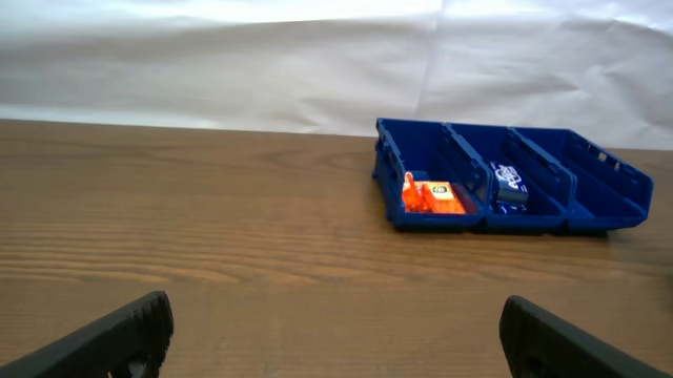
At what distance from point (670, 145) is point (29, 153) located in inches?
43.91

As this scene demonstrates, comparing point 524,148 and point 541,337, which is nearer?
point 541,337

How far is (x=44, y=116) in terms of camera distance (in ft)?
1.865

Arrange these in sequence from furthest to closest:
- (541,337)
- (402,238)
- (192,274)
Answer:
(402,238), (192,274), (541,337)

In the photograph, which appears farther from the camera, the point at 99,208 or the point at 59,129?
the point at 59,129

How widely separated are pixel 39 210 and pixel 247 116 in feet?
1.044

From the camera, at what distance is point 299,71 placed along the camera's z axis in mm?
554

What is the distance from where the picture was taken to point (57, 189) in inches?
16.33

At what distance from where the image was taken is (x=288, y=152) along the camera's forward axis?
0.548 meters

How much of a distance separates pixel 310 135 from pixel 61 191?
36.7 cm

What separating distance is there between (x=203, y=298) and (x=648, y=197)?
0.488 metres

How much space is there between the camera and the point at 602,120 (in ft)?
2.058

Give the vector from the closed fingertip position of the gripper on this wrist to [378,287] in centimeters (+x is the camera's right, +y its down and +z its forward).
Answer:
(4.6, 5.7, 22.7)

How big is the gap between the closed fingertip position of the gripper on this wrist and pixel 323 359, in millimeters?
187

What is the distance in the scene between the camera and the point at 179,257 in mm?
335

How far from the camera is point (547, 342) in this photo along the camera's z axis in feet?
0.235

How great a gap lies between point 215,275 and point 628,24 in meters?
0.715

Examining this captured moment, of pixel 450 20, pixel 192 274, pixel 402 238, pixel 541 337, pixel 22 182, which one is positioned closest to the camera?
pixel 541 337

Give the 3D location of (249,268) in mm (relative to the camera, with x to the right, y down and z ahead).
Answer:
(-77, 76, 331)

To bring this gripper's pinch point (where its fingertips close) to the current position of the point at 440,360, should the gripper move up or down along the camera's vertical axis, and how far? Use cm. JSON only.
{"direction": "down", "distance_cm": 9.8}

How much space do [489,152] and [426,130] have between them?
0.359 ft

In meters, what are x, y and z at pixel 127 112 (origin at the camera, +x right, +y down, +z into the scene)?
(-0.342, -0.131, 0.575)

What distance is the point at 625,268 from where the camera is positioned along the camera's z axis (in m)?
0.373

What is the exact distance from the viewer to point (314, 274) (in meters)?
0.331

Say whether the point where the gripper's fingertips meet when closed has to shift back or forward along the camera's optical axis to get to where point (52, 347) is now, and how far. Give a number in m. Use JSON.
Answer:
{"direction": "back", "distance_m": 0.028}

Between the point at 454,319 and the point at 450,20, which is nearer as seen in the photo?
the point at 454,319

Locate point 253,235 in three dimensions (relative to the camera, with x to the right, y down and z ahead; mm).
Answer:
(-82, 50, 371)
